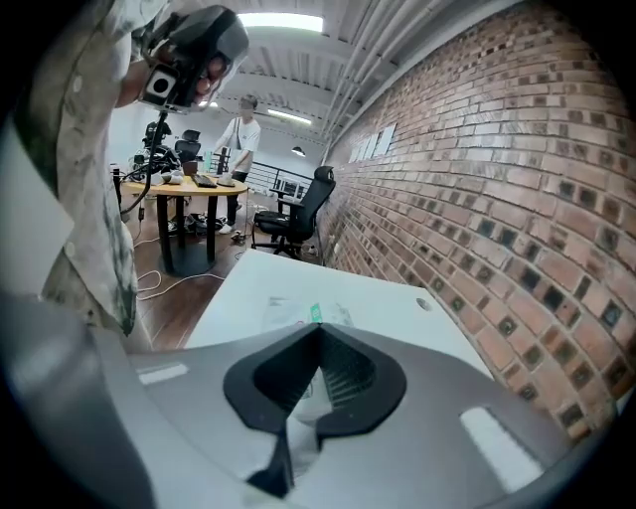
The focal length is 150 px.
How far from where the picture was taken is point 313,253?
6.881ft

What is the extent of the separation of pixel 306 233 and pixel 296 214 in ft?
0.789

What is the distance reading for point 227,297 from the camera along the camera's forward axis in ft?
0.683

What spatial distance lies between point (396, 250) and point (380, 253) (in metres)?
0.128

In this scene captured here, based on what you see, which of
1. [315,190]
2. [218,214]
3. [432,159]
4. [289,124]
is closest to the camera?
[432,159]

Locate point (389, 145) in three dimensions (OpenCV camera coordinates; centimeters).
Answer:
(53.2, -80.5, 94.1)

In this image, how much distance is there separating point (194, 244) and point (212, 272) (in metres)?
0.539

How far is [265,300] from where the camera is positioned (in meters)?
0.232

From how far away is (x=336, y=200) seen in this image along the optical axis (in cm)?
209.2

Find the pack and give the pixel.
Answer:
(300, 316)

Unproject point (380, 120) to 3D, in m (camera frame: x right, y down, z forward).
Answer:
(0.625, -1.338, 1.184)

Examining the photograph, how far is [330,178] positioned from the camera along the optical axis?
4.411 ft

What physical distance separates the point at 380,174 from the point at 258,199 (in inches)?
145.74

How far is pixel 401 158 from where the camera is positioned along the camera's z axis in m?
0.770

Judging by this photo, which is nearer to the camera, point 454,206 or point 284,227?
point 454,206

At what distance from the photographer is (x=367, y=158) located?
51.87 inches

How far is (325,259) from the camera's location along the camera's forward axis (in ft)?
6.002

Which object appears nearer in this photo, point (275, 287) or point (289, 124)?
point (275, 287)
